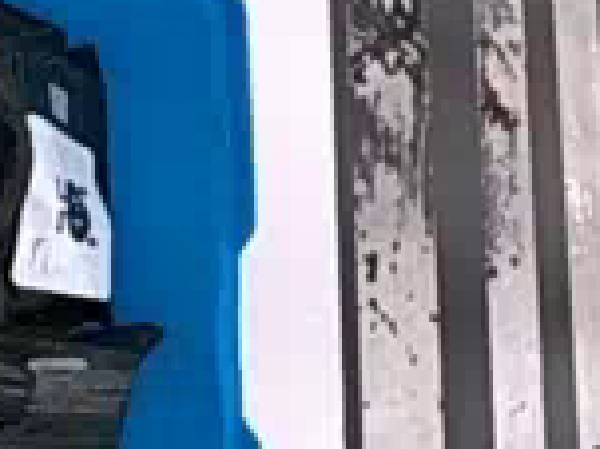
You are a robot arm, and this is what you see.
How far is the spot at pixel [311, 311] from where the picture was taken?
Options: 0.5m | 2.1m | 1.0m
0.5m
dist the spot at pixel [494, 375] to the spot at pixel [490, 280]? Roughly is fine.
0.3m
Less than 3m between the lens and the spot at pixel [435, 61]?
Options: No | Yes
Yes
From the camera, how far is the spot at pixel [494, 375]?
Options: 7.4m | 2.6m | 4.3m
2.6m
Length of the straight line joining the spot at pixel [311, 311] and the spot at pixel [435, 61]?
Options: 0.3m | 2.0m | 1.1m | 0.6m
2.0m
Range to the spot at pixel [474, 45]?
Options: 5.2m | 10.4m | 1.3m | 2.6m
2.6m
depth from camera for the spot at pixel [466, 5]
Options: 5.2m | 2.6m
2.6m
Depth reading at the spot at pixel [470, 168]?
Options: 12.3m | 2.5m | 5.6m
2.5m
